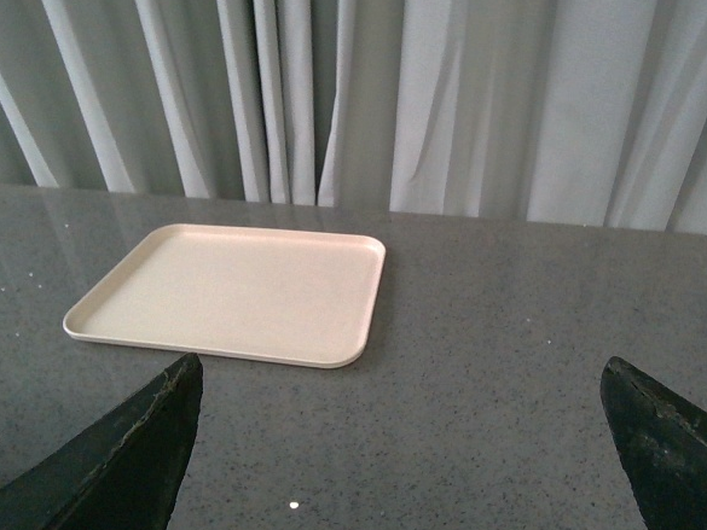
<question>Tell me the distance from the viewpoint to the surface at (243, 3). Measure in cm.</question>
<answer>The surface at (243, 3) sits about 58 cm away.</answer>
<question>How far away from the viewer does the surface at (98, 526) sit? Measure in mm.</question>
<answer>It's 67 mm away.</answer>
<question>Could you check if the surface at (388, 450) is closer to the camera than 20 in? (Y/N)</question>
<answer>Y.</answer>
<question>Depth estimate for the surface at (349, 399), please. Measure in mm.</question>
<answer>It's 405 mm away.</answer>
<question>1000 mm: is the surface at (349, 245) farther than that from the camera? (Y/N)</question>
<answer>N.</answer>
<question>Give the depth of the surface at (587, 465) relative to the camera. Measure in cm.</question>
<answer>Roughly 35 cm.</answer>
